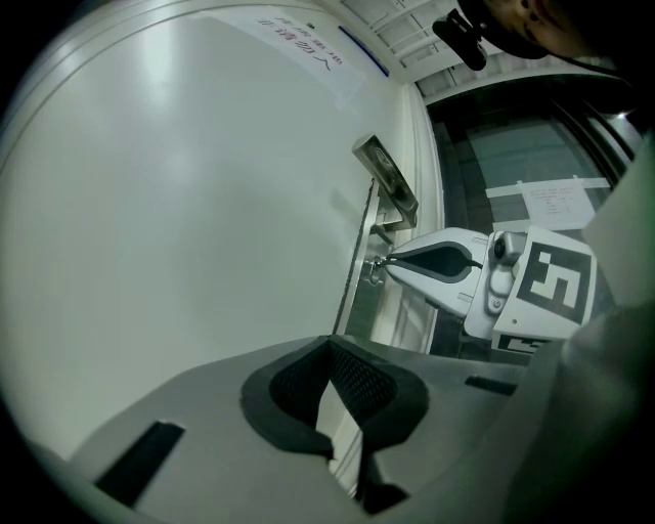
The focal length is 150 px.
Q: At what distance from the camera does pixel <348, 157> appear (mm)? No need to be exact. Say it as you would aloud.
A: One hundred ninety-four millimetres
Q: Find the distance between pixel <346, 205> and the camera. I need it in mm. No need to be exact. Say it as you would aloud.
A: One hundred eighty-eight millimetres
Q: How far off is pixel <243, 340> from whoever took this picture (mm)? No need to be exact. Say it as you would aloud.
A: One hundred eleven millimetres
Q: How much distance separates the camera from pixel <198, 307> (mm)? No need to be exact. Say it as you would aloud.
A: Ninety-two millimetres
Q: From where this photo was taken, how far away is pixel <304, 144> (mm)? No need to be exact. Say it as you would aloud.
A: One hundred fifty millimetres
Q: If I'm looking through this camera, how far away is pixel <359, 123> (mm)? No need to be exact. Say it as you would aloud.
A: Two hundred seventeen millimetres
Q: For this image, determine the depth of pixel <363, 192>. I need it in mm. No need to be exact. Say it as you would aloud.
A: Two hundred twelve millimetres
